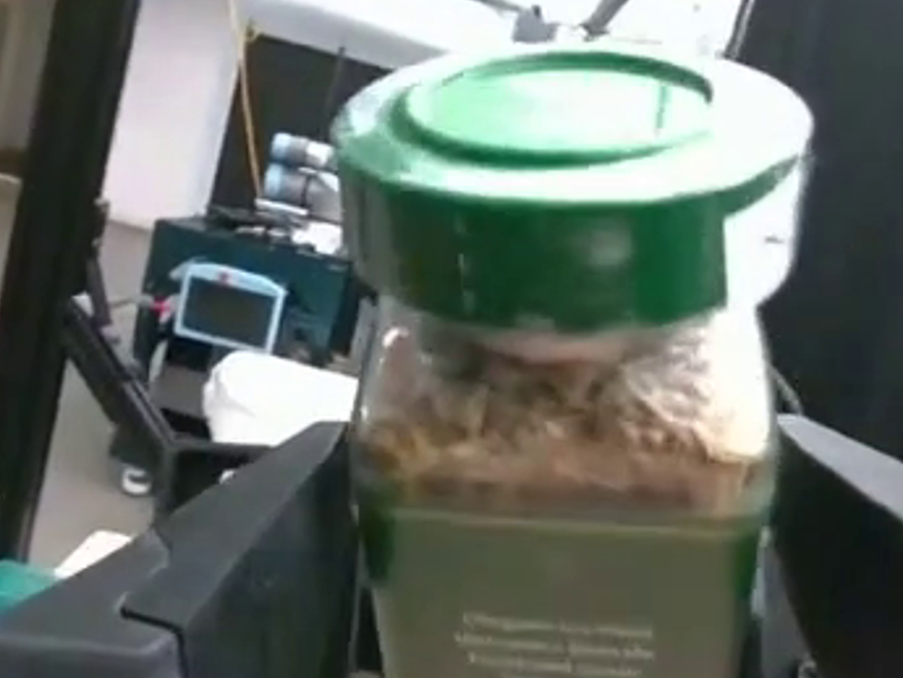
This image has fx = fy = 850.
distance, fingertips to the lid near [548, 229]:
41 millimeters
